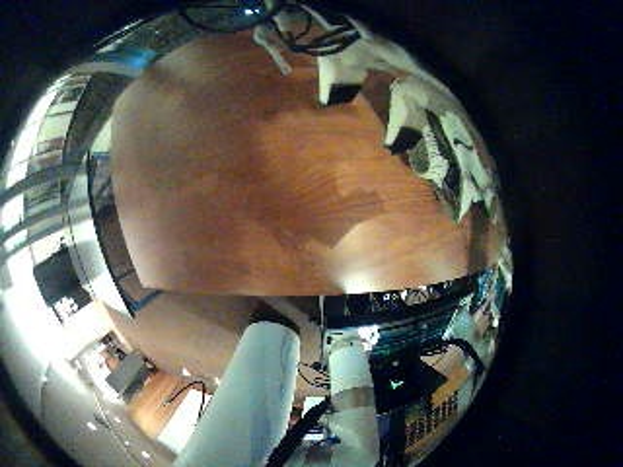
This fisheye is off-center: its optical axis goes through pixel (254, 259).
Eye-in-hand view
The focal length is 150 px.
I'm trying to tell which is farther from the camera, the point at x=374, y=174 or the point at x=213, y=273.
(a) the point at x=213, y=273
(b) the point at x=374, y=174
a
depth check: the point at x=148, y=211 vs the point at x=363, y=230, which is farther
(a) the point at x=363, y=230
(b) the point at x=148, y=211
b
For the point at x=355, y=154 and the point at x=152, y=362, whose distance to the camera is larger?
(a) the point at x=152, y=362
(b) the point at x=355, y=154
a
please estimate depth for the point at x=277, y=302
(a) 0.522m
(b) 2.365m
(c) 5.035m
(d) 1.111m
d
